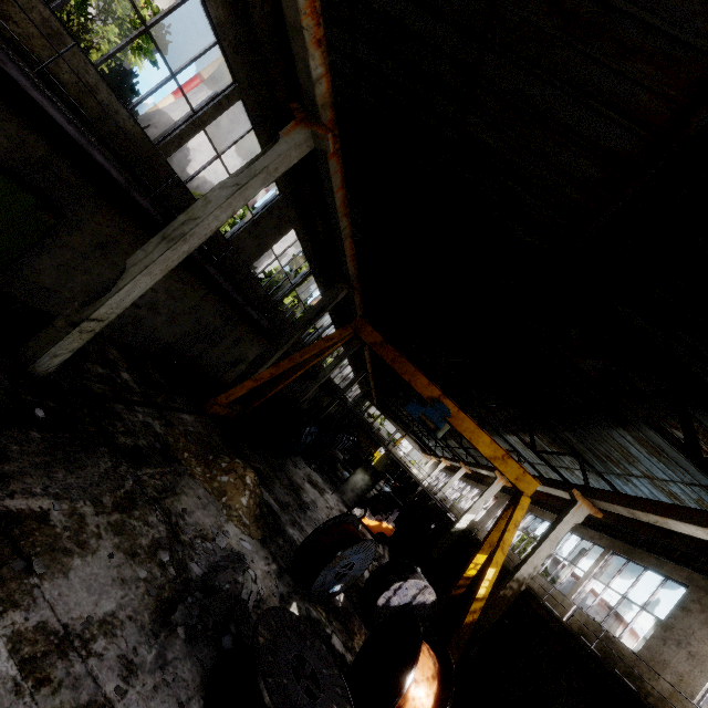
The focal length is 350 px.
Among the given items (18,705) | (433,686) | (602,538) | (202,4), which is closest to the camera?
(18,705)

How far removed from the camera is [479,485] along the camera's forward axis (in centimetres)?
3444

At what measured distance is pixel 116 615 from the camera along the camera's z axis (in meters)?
4.56

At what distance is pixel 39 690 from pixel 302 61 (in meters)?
9.42

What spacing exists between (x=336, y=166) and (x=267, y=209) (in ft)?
15.1

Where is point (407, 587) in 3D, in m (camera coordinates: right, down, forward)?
(1.54, 6.73, 10.18)

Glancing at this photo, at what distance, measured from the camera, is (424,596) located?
10.4m

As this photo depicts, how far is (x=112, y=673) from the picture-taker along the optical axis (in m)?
4.00

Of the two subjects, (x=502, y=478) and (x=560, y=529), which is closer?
(x=560, y=529)

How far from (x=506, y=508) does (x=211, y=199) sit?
13.6 m

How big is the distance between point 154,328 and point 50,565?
9905mm

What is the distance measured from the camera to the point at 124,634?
4453 mm

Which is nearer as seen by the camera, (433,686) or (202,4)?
(433,686)

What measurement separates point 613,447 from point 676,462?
7.12 ft

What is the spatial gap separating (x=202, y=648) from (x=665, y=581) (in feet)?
46.6

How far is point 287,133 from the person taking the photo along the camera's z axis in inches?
300

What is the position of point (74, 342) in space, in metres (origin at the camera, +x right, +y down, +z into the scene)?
(-5.58, -0.23, 7.07)

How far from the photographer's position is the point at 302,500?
48.0ft

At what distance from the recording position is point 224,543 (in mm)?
7562

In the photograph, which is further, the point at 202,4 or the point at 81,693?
the point at 202,4

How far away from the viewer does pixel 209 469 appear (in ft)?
31.3

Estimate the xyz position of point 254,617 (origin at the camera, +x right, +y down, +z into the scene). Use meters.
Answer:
(-1.86, 4.96, 6.66)

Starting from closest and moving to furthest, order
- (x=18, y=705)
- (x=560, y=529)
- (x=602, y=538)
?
(x=18, y=705) → (x=560, y=529) → (x=602, y=538)
